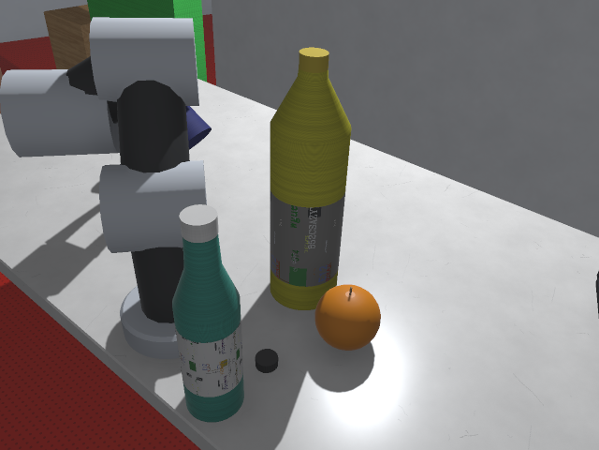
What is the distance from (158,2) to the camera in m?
1.66

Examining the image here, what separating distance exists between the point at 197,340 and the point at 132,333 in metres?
0.15

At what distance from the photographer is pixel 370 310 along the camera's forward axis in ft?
1.95

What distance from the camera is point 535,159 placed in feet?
3.31

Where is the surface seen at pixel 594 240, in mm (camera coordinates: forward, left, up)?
(822, -464, -24)

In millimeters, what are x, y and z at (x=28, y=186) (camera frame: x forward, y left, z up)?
(898, 438, 63)

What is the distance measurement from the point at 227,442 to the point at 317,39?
3.142 feet

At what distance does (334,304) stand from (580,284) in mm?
381

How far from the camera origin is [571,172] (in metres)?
0.97

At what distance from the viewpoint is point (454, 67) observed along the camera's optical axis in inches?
41.04

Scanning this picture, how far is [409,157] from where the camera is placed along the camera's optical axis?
120.3 cm

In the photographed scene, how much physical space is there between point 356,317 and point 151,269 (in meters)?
0.22

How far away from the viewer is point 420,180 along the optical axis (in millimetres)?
957

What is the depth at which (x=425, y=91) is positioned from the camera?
110.7 centimetres

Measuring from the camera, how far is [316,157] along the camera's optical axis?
1.819 feet

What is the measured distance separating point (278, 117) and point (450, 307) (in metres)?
0.33

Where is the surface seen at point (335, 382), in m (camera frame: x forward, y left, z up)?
(0.589, -0.040, -0.172)
